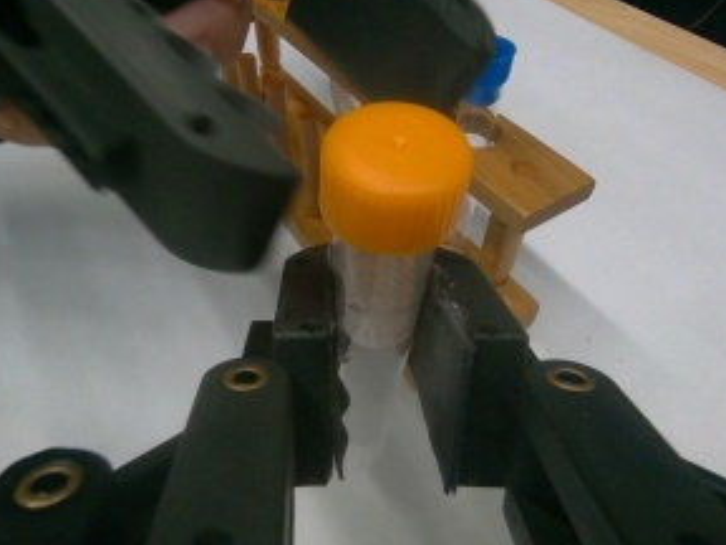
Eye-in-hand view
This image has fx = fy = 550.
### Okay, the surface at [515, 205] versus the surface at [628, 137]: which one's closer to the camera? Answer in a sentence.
From the camera's viewpoint, the closer of the surface at [515, 205] and the surface at [628, 137] is the surface at [515, 205].

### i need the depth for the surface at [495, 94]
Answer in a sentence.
The surface at [495, 94] has a depth from the camera of 0.190 meters.

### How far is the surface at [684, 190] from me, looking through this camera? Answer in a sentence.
In camera coordinates, the surface at [684, 190] has a depth of 0.328 meters.

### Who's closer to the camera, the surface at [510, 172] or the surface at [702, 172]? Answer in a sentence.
Measured from the camera, the closer of the surface at [510, 172] and the surface at [702, 172] is the surface at [510, 172].

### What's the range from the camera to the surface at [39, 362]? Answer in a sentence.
The distance between the camera and the surface at [39, 362] comes out to 0.233 meters.

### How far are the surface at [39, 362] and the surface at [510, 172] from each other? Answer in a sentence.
The surface at [39, 362] and the surface at [510, 172] are 0.213 meters apart.

